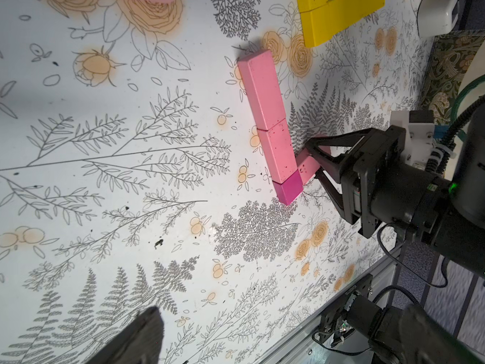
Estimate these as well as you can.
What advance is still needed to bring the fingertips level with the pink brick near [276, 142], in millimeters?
It's 169 millimeters.
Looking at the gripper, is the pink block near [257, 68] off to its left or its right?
Easy: left.
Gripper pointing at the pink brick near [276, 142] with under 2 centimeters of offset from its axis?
yes
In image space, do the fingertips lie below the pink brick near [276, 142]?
Yes.
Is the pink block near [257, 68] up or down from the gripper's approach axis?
Move up.
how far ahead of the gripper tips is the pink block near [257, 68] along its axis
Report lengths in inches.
6.3 inches along the approach axis.
